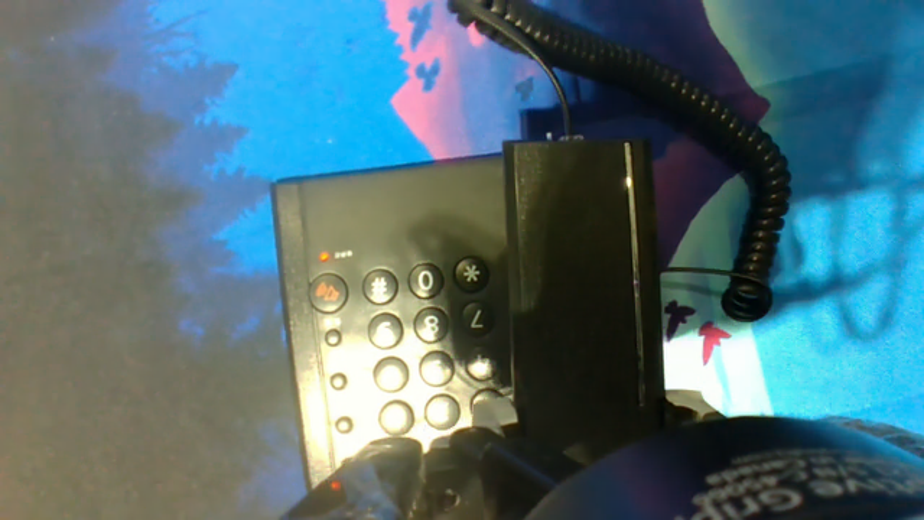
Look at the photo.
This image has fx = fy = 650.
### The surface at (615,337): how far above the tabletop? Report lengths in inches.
4.5

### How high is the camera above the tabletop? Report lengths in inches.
11.0

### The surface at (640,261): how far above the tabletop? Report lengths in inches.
4.3

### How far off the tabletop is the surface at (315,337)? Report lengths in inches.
1.3

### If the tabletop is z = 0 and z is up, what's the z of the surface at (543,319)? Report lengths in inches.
4.3

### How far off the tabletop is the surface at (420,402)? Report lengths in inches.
1.5

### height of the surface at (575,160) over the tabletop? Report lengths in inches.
3.9

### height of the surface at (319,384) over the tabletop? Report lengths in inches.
1.5

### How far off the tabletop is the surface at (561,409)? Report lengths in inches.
4.6

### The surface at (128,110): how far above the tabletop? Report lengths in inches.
0.0

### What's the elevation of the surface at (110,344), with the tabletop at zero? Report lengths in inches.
0.0

